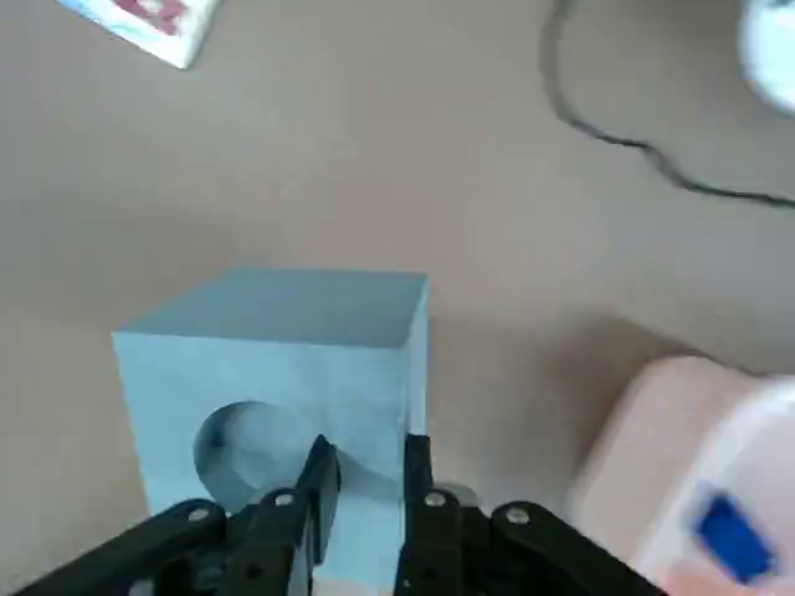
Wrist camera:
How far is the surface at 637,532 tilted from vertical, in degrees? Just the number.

12

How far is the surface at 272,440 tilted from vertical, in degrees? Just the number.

77

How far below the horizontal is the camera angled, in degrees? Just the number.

80

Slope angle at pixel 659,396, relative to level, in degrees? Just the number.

80

